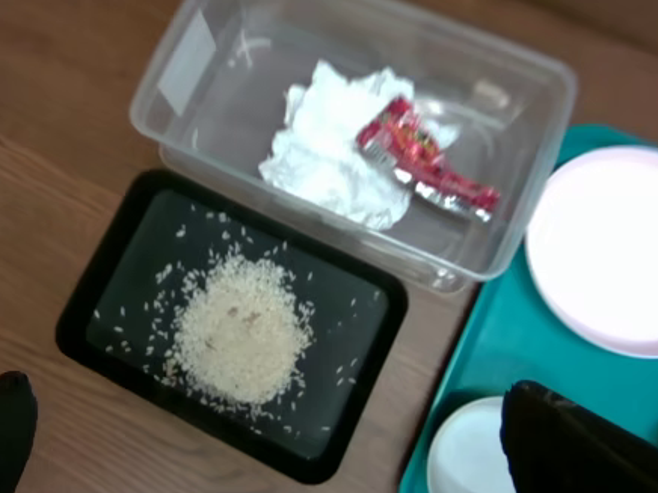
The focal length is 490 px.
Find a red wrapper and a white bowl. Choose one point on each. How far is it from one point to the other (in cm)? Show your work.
Red wrapper: pixel (396, 140), depth ≈ 45.0 cm
White bowl: pixel (637, 243), depth ≈ 44.0 cm
Offset in the image plane ≈ 23.7 cm
Depth offset = 45.0 - 44.0 = 1.0 cm
Straight-line distance = sqrt(offset in the image plane^2 + depth offset^2) = sqrt(23.7^2 + 1.0^2) = 23.7 cm
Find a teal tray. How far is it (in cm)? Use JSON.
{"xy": [657, 397], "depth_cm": 41.9}
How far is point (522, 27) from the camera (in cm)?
49.6
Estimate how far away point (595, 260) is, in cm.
44.0
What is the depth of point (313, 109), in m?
0.459
